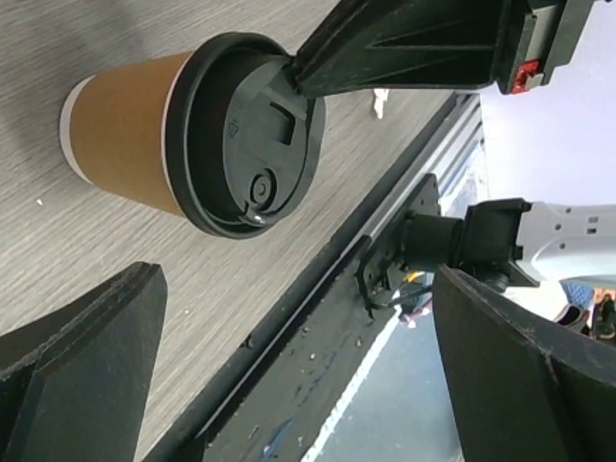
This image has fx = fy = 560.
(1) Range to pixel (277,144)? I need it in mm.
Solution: 235
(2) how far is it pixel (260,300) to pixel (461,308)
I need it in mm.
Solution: 313
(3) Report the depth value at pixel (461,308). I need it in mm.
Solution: 122
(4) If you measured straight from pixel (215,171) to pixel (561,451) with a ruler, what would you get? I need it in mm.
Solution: 160
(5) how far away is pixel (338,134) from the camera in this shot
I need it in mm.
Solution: 492
